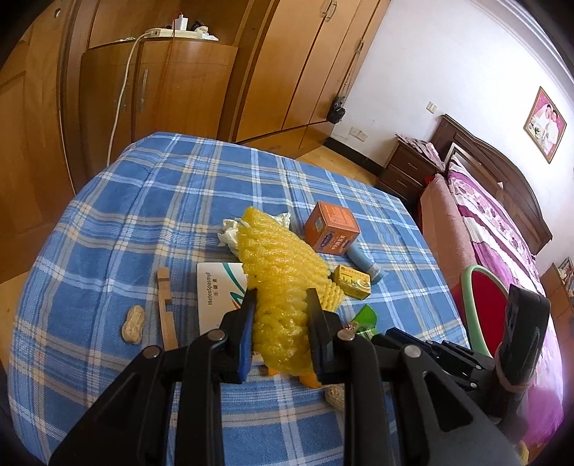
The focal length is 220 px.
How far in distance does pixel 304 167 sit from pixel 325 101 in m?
1.322

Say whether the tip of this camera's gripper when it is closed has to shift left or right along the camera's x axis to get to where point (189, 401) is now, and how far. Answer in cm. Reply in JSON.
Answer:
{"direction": "left", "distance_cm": 2.6}

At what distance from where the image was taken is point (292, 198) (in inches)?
12.67

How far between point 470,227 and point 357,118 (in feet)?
5.031

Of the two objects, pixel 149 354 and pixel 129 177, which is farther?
pixel 129 177

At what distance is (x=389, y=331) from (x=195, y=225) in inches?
9.19

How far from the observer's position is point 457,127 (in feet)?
4.520

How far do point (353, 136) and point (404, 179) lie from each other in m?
0.706

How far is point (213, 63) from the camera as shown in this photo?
53.9cm

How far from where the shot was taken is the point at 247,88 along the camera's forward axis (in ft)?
2.194

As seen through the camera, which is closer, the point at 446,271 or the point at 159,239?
the point at 159,239

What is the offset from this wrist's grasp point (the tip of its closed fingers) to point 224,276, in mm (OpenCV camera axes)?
(-50, -2, 47)

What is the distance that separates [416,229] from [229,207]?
0.373m

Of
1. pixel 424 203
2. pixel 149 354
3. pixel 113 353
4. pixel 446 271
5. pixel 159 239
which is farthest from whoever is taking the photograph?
pixel 424 203

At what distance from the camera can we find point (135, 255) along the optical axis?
0.579ft

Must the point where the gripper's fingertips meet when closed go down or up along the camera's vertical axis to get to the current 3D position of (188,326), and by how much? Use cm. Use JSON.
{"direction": "down", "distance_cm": 3.7}

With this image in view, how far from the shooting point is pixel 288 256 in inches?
4.61

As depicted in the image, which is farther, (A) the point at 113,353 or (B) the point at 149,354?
(A) the point at 113,353

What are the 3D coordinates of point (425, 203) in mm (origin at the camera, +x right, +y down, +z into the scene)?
(1087, -264, 1432)

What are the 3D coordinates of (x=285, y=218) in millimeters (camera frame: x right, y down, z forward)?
(1, -19, 225)

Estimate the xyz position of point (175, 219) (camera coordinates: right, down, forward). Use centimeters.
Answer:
(-12.0, -2.0, 22.3)

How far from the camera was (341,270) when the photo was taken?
0.231m

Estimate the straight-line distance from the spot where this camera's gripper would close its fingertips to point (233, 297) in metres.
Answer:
0.055

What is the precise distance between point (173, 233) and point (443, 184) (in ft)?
5.960

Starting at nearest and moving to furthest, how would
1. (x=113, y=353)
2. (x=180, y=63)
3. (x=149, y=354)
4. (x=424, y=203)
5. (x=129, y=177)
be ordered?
(x=149, y=354) → (x=113, y=353) → (x=129, y=177) → (x=180, y=63) → (x=424, y=203)

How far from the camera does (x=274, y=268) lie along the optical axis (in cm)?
10.9

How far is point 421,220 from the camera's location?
139.2 cm
